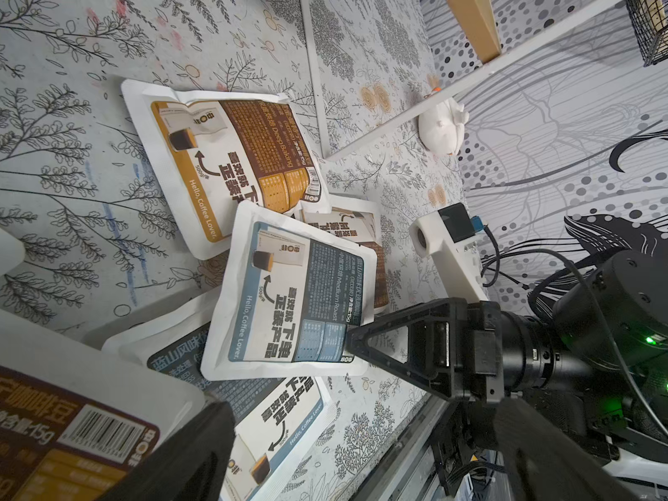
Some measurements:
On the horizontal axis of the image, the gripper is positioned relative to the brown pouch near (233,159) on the right.
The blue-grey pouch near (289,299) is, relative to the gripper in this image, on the left.
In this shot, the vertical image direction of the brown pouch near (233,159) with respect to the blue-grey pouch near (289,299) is up.
